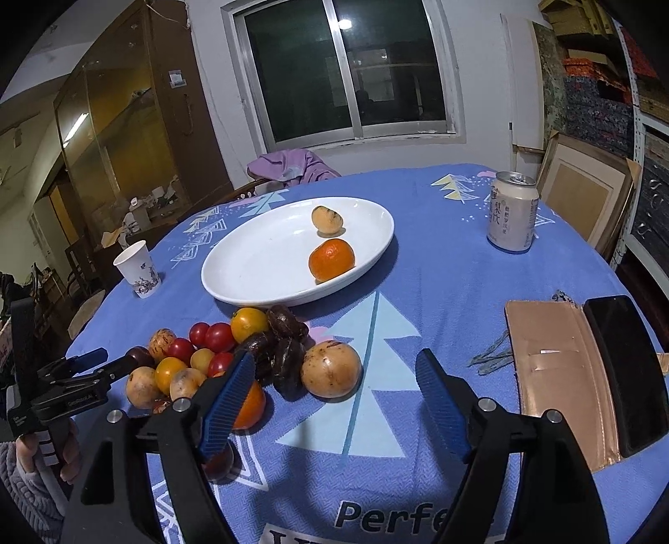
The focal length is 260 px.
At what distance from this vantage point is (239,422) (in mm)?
149

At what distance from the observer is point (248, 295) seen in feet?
0.935

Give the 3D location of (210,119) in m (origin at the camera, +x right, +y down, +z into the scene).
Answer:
(-0.732, -0.970, 1.140)

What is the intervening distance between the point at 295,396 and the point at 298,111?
1.542m

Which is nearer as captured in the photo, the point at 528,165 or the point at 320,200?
the point at 320,200

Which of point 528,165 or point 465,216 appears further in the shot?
point 528,165

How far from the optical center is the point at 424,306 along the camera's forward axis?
0.231 meters

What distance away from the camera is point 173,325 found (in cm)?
28.3

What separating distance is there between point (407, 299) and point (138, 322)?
37.7cm

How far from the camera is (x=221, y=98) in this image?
107.3cm

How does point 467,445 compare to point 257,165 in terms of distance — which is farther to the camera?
point 257,165

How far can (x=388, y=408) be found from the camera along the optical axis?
0.163 metres

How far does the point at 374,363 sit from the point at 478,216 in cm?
29.3

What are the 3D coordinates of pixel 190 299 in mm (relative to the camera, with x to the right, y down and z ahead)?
(-204, 20, 320)

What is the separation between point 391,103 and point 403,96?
0.269ft

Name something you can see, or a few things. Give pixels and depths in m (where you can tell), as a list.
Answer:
- paper cup (138, 272): 0.331 m
- tan wallet (551, 367)
- small tan fruit (327, 218): 0.341 m
- black phone (622, 367)
- drink can (511, 211): 0.234 m
- big tan fruit (330, 367): 0.165 m

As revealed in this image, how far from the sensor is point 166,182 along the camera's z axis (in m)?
1.259

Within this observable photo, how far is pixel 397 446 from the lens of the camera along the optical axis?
0.139 metres
